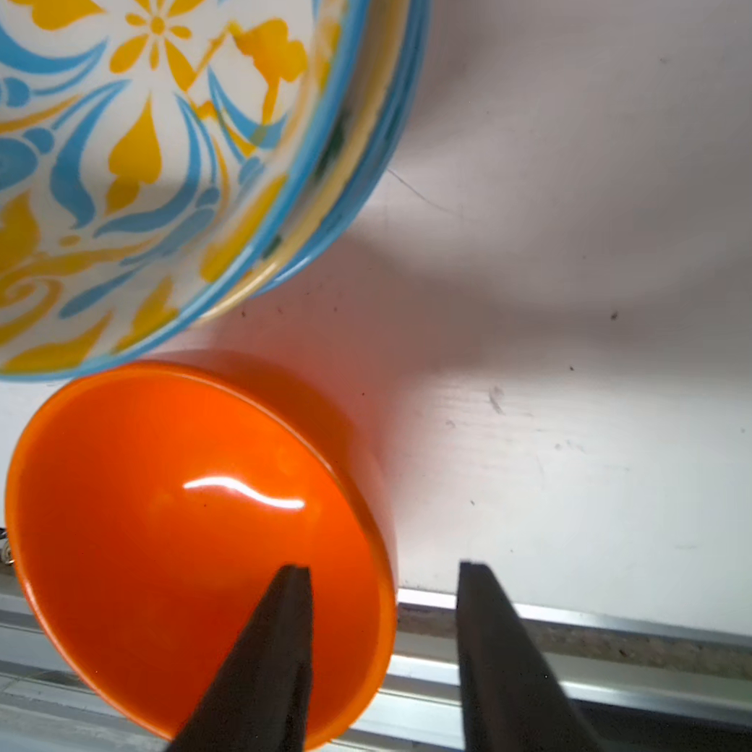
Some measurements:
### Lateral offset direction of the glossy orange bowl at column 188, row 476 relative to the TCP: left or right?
left

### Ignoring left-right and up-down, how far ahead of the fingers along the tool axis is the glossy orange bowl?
approx. 59mm

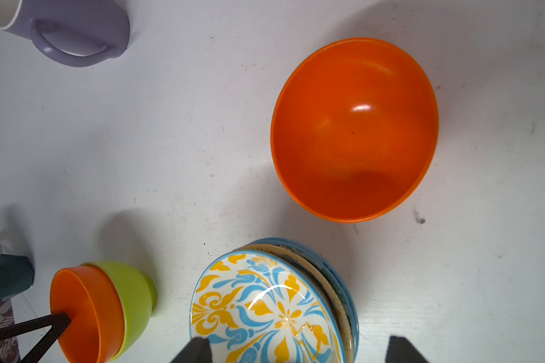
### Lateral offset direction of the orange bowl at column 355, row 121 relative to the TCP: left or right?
right

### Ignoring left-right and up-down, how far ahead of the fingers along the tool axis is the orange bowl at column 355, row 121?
approx. 158mm

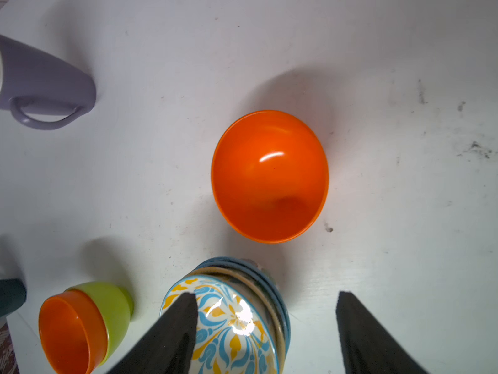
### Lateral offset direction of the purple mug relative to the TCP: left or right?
left

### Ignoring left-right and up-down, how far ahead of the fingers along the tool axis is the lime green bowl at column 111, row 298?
approx. 137mm

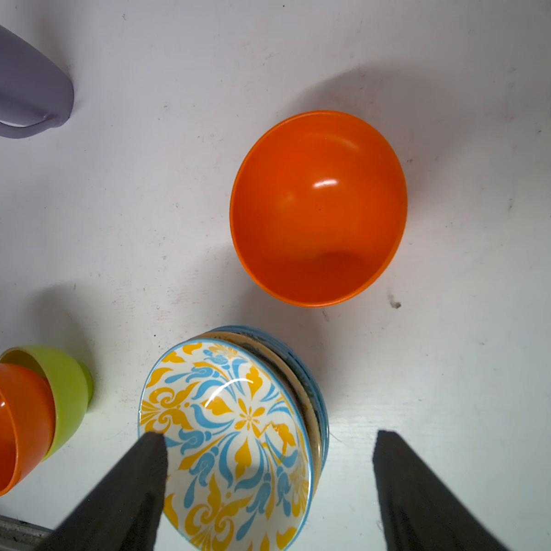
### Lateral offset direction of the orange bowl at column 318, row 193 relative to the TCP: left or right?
right

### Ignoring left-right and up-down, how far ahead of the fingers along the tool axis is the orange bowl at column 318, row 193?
approx. 171mm

